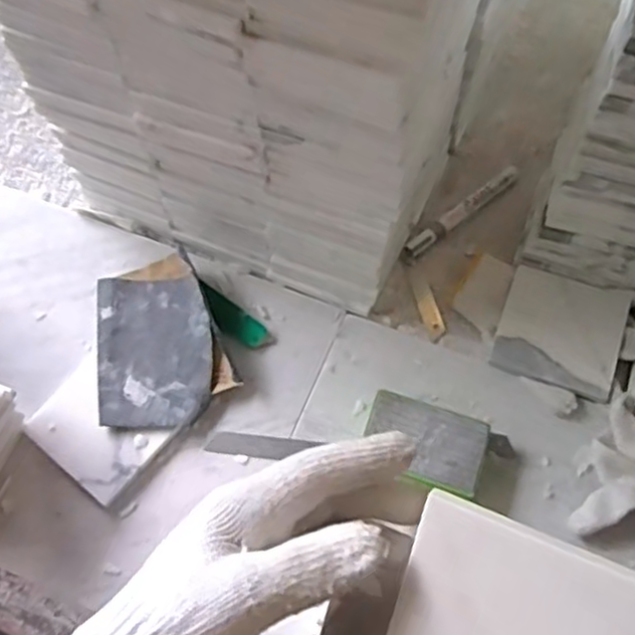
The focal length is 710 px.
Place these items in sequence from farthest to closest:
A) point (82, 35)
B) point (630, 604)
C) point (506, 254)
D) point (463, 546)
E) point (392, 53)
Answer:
point (506, 254) → point (82, 35) → point (392, 53) → point (463, 546) → point (630, 604)

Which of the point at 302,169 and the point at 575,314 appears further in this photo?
the point at 575,314

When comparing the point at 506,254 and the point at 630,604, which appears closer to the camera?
the point at 630,604

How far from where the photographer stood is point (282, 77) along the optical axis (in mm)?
444

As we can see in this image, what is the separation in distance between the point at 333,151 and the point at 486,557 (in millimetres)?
292

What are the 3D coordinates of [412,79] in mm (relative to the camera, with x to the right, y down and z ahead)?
(55, -137, 410)

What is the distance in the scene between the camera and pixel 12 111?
2.529 ft

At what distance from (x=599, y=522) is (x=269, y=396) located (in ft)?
0.911

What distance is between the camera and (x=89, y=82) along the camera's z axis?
526mm

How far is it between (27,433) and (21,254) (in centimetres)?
18.2

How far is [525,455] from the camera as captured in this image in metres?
0.581

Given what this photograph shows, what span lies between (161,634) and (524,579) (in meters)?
0.145

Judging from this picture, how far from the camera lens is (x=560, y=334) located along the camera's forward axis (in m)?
0.616

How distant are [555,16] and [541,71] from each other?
3.19 inches

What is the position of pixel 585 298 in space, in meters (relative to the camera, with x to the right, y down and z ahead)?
(0.240, -0.017, 0.634)

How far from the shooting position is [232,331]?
62.6 centimetres

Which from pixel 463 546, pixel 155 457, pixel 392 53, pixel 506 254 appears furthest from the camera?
pixel 506 254

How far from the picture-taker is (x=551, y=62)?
0.809 meters

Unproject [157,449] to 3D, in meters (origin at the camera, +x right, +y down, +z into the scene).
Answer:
(-0.131, 0.108, 0.582)

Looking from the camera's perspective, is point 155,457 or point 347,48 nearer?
point 347,48

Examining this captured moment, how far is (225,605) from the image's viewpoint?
0.905 ft

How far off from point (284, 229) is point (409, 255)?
13.9 centimetres

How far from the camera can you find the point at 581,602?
273 mm
